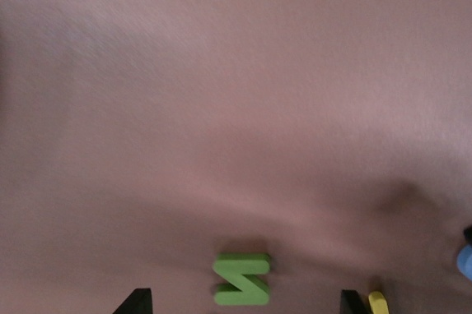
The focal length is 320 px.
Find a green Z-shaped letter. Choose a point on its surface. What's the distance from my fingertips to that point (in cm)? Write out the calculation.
Where the fingertips would meet: pixel (246, 308), depth ~ 16.4 cm
Green Z-shaped letter: pixel (245, 290), depth ~ 18.4 cm
Forward = object depth - fingertip depth = 18.4 - 16.4 = 2.0 cm
Right of the fingertips ~ -0.1 cm
Down from the fingertips ~ -0.3 cm
Straight-line distance = sqrt(forward**2 + right**2 + down**2) = sqrt(2.0**2 + (-0.1)**2 + (-0.3)**2) = 2.0 cm
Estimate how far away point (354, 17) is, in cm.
15.4
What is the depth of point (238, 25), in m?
0.153
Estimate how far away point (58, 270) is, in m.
0.185
